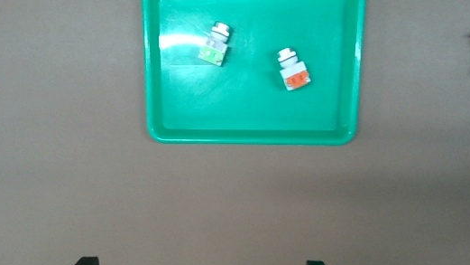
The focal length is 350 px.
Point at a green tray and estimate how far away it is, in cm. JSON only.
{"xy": [236, 101], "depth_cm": 58.2}
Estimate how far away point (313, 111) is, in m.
0.58
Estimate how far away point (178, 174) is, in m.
0.61
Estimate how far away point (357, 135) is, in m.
0.58
